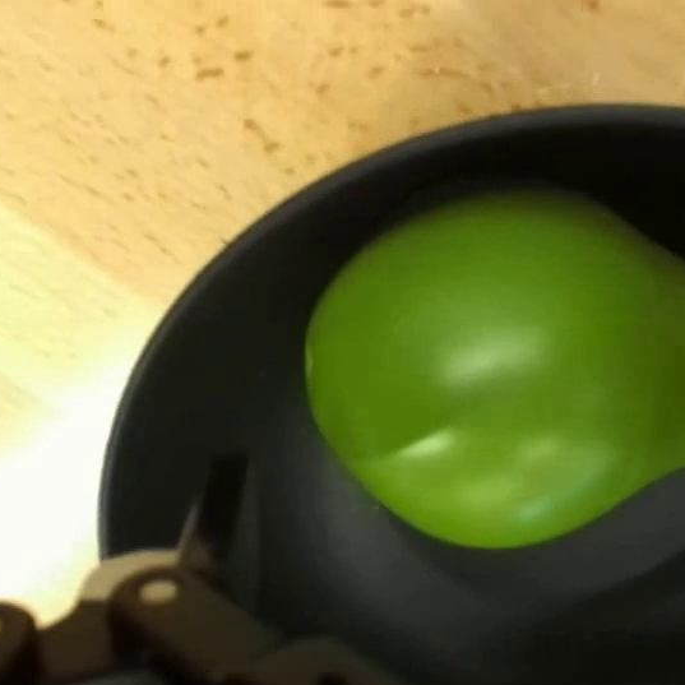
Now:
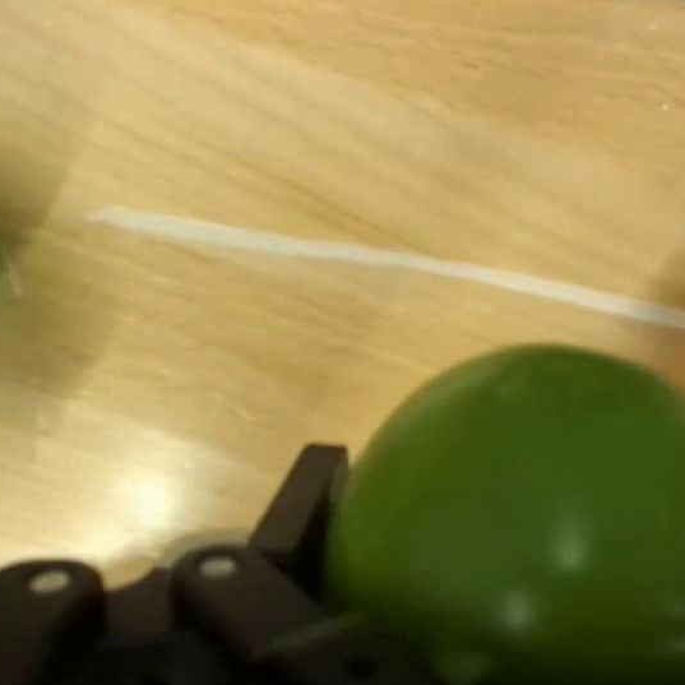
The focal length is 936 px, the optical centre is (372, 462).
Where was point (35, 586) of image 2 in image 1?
on the gripper
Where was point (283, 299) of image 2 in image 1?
out of view
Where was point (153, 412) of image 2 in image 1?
out of view
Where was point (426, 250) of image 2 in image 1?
out of view
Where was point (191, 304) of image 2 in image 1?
out of view
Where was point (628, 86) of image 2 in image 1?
out of view
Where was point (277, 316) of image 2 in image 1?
out of view
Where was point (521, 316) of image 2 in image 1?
out of view
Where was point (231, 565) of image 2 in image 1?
on the gripper
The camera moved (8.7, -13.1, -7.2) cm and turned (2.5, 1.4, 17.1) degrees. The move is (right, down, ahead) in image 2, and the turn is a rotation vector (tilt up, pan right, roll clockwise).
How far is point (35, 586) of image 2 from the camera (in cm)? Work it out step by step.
Same point in image 1: it moves with the camera, so can't triangulate
Estimated depth: about 11.1 cm
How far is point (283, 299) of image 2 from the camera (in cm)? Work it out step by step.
Same point in image 1: out of view, so can't triangulate
Estimated depth: about 20.3 cm
